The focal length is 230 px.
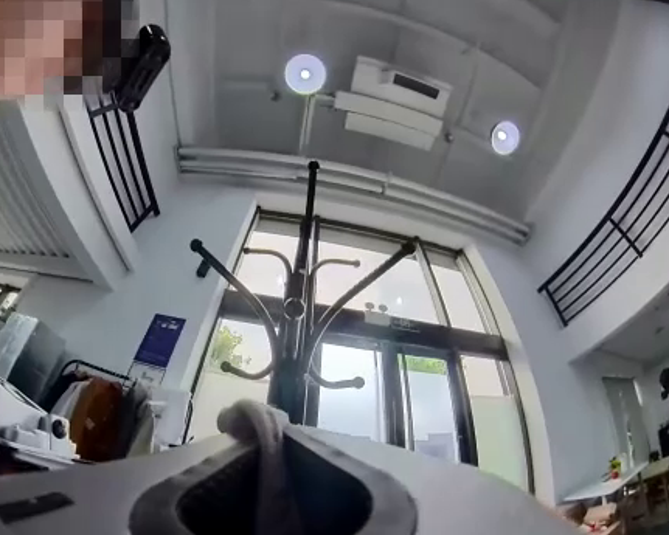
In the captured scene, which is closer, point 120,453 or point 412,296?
point 120,453

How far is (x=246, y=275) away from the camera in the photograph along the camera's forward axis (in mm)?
2532

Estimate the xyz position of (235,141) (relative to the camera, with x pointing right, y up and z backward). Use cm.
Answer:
(-167.4, 235.5, -387.1)

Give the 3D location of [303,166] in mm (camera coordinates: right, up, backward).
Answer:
(-407, 1481, -3382)

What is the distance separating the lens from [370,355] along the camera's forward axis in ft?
7.202

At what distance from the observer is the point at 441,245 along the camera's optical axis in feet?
13.149

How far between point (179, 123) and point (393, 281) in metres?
3.733

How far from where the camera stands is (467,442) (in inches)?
68.49

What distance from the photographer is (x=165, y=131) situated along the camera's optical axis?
2.482 m

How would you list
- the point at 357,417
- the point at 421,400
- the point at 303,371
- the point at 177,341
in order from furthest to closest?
the point at 421,400, the point at 357,417, the point at 177,341, the point at 303,371

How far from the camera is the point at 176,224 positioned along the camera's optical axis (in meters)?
2.417

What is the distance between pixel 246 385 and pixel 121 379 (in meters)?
0.971

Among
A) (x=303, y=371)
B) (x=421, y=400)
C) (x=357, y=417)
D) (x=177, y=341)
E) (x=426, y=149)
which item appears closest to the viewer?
(x=303, y=371)

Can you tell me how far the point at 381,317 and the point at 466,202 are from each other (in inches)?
101.70

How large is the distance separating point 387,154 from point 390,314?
3.056 metres

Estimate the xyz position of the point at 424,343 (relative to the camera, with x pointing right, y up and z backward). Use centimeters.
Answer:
(96.8, -76.2, -238.9)

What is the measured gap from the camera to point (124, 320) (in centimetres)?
141.3

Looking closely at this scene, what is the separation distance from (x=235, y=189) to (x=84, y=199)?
7.139 feet

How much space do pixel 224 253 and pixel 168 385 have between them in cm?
141.4

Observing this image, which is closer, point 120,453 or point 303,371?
point 303,371

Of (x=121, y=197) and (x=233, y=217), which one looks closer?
(x=121, y=197)

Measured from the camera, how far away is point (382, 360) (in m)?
2.157

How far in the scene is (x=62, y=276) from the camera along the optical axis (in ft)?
4.815
